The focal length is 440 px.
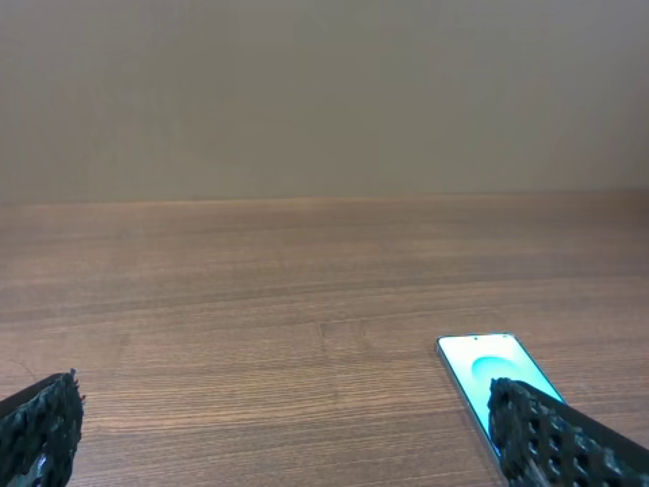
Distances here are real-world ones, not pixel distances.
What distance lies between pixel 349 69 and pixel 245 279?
30.3cm

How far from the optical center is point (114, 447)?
0.884 feet

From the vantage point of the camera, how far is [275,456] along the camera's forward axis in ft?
0.899

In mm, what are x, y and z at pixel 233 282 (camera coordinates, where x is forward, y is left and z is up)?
(440, 93, -39)

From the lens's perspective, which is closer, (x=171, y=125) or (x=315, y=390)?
(x=315, y=390)

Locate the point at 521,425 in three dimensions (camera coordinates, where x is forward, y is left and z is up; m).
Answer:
(0.091, -0.040, -0.037)

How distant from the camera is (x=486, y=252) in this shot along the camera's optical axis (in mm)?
525

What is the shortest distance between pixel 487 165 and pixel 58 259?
58.7cm

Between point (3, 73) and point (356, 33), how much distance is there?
1.381ft

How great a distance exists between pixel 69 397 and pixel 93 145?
54.2 centimetres

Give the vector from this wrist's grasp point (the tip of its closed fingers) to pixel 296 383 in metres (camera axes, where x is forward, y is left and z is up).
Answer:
(0.233, 0.014, -0.071)

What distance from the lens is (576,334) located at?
1.319ft

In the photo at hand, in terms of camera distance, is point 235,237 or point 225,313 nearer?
point 225,313

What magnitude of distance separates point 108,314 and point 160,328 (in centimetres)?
5.3

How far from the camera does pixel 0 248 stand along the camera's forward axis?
47.0 centimetres

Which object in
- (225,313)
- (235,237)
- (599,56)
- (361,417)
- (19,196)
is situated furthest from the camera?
(599,56)

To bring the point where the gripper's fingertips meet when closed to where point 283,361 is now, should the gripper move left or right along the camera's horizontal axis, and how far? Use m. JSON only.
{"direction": "left", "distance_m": 0.026}

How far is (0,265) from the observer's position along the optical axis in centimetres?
43.8

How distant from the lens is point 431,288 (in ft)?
1.485

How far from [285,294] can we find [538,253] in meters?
0.308

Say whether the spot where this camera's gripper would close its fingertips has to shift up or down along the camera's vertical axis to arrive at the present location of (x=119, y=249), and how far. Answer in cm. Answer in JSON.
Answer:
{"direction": "up", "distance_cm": 2.7}

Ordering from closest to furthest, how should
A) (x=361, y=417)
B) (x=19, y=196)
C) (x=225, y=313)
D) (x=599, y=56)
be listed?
(x=361, y=417)
(x=225, y=313)
(x=19, y=196)
(x=599, y=56)

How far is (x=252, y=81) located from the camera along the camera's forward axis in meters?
0.543

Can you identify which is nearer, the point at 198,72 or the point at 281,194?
the point at 198,72

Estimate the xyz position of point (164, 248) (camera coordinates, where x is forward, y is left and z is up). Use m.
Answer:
(0.492, 0.185, -0.006)

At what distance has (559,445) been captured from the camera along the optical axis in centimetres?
7.9

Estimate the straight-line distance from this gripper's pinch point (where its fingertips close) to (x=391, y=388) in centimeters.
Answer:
25.4
